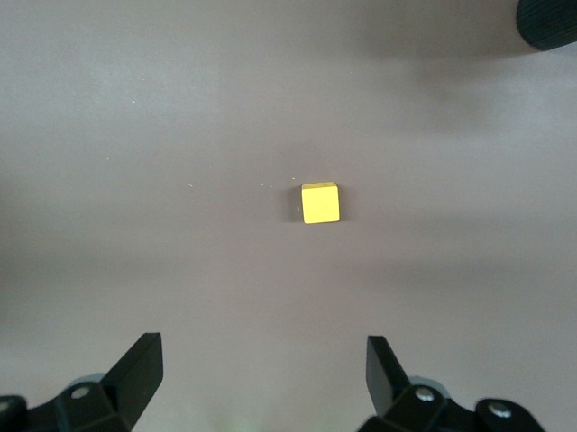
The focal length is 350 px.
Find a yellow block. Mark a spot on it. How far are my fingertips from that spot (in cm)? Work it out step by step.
Where the fingertips would meet: pixel (267, 344), depth ≈ 16.4 cm
Yellow block: pixel (319, 195), depth ≈ 46.1 cm
Forward = object depth - fingertip depth = 46.1 - 16.4 = 29.7 cm
Right of the fingertips ≈ 4.9 cm
Down from the fingertips ≈ -8.8 cm
Total distance = sqrt(forward^2 + right^2 + down^2) = sqrt(29.7^2 + 4.9^2 + (-8.8)^2) = 31.4 cm
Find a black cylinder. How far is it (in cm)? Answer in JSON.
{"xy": [545, 22], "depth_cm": 39.6}
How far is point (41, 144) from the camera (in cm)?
51.7
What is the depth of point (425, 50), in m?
0.46
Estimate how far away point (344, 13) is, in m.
0.46
